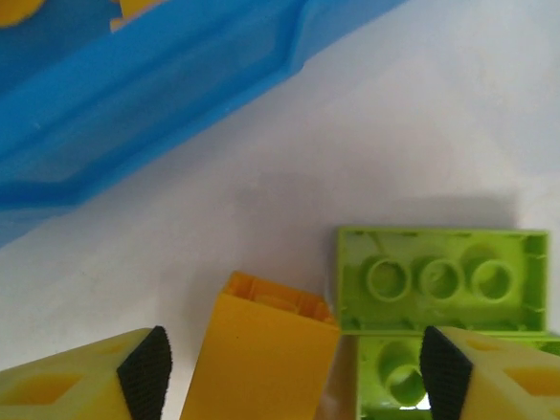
Give the depth of the spot at (334,329) relative to the camera.
[A] 1.9 inches
[B] 1.0 inches
[C] 3.6 inches
Answer: C
What's the camera depth reading for the spot at (444,306)?
[A] 16.1 inches
[B] 4.5 inches
[C] 8.5 inches
Answer: B
is the camera less than 1.9 inches away from the orange-yellow brick @ (260,369)
[A] Yes
[B] No
Answer: B
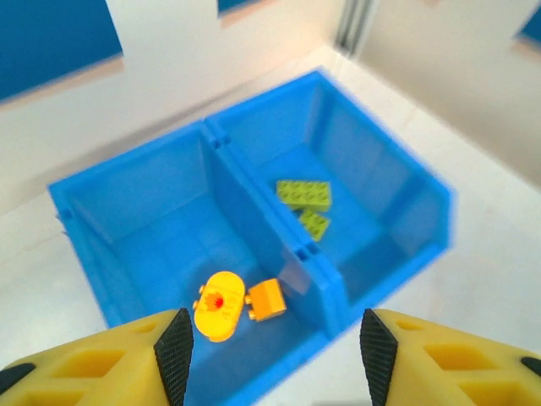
Give the depth of the spot at (508,137) relative to the camera.
[A] 28.2 inches
[B] 19.7 inches
Answer: B
What's the camera depth reading for the spot at (196,262)?
[A] 14.5 inches
[B] 25.1 inches
Answer: A
is the camera less than 30 inches away from the spot at (500,238)
[A] Yes
[B] No
Answer: A
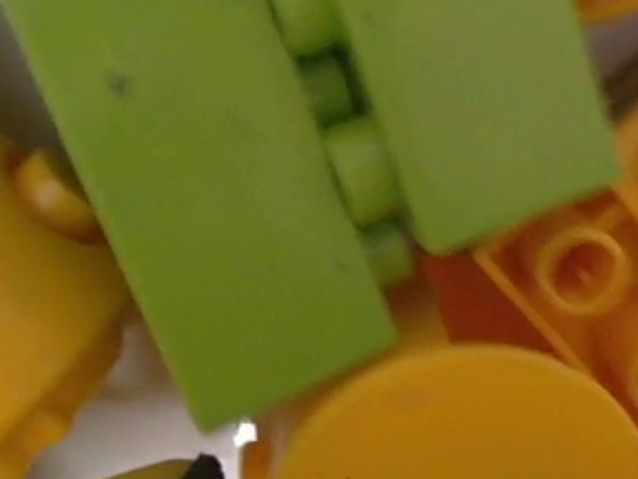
Give the depth of the long lime brick @ (202,21) relative to the camera.
[A] 2.8 inches
[B] 1.5 inches
[C] 0.4 inches
[D] 0.8 inches
Answer: A
What's the camera depth reading for the spot at (437,36)?
[A] 0.5 inches
[B] 2.8 inches
[C] 0.8 inches
[D] 1.5 inches
Answer: B
is the camera less than 4.5 inches away from the spot at (340,380)
[A] Yes
[B] No
Answer: A
